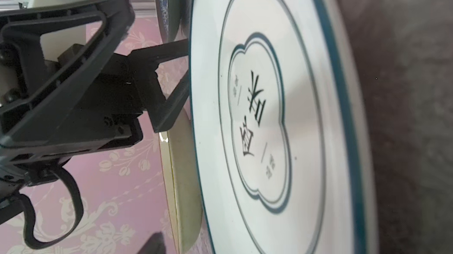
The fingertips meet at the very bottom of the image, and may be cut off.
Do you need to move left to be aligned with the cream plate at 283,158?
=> nope
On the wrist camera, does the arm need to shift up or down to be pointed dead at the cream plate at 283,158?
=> up
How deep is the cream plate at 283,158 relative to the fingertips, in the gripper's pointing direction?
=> 22 millimeters
